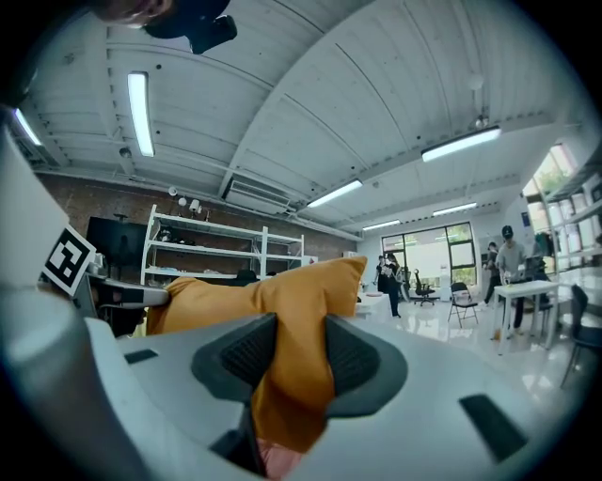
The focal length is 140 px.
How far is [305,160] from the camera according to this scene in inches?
84.42

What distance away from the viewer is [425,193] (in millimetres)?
2796

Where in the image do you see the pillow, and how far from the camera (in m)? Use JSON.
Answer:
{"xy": [281, 290], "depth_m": 0.106}

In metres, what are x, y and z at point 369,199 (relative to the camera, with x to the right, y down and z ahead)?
(1.734, -1.150, 3.387)

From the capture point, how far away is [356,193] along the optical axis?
316.4 cm

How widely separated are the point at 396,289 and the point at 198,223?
166.93 inches

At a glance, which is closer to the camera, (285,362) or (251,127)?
(285,362)

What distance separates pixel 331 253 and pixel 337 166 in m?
3.181

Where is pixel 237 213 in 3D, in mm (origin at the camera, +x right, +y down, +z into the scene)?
(-1476, -705, 3092)

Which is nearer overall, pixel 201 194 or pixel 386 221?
pixel 201 194

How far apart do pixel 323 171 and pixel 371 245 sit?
3.725m

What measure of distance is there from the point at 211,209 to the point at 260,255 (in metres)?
1.500

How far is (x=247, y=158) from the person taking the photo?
203.0cm

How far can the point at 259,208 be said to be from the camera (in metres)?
3.200

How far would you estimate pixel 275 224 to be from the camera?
370.5 centimetres

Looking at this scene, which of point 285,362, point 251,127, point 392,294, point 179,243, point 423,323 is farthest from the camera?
point 392,294

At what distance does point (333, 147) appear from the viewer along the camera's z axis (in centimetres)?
184.5

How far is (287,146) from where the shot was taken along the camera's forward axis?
72.49 inches
